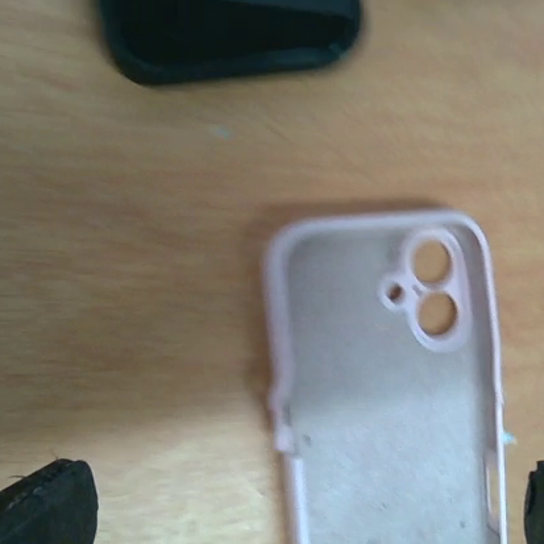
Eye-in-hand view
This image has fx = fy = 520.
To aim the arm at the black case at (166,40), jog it 0.039 m to the left and 0.077 m up.
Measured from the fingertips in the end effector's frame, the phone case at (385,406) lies 0.024 m to the right, 0.032 m down and 0.069 m forward.
